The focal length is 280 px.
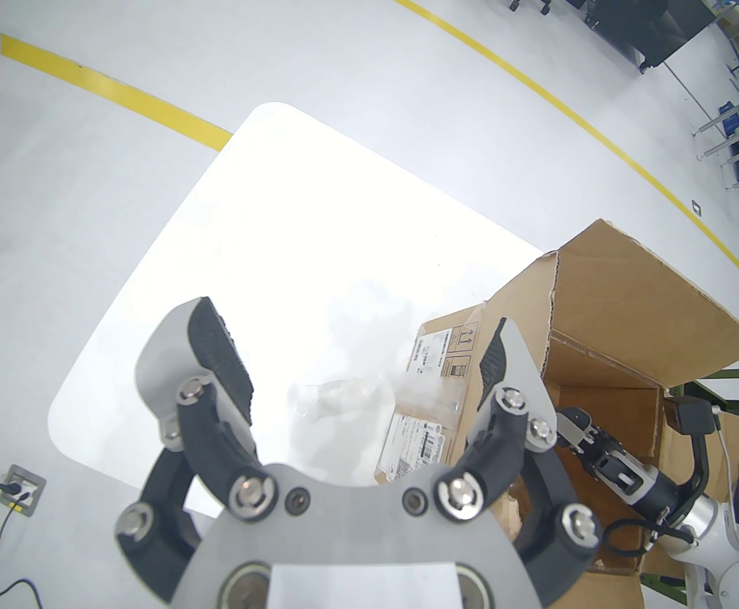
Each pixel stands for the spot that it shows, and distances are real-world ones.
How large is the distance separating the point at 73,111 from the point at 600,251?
5.233 ft

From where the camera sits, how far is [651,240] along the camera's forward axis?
67.27 inches

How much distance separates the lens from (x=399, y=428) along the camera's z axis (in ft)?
1.171

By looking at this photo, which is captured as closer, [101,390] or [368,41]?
[101,390]

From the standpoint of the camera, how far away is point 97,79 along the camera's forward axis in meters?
0.953

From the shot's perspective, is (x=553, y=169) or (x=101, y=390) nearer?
(x=101, y=390)

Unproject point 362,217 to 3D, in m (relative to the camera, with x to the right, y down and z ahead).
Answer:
(0.004, -0.150, 0.459)

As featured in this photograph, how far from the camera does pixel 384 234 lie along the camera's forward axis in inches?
18.25

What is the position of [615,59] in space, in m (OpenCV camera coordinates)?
(2.237, -2.176, 2.102)

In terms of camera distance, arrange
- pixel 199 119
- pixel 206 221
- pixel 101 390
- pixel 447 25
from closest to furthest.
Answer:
pixel 101 390 → pixel 206 221 → pixel 199 119 → pixel 447 25

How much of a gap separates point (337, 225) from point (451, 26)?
203.0 centimetres

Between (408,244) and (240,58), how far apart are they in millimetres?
1331

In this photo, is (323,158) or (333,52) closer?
(323,158)

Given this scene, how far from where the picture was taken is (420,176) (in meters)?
1.282

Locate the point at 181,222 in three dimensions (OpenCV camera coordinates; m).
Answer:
(-0.254, -0.121, 0.382)

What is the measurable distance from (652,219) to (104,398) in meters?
2.841

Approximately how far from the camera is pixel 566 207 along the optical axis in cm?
152.6

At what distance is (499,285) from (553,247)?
124.5 cm

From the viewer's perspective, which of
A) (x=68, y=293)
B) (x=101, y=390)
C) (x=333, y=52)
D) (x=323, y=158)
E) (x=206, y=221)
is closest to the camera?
(x=101, y=390)

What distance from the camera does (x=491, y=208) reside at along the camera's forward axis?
1368 millimetres

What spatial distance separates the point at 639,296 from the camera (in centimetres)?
23.7

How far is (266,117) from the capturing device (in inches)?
17.66

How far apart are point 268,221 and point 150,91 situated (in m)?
1.151
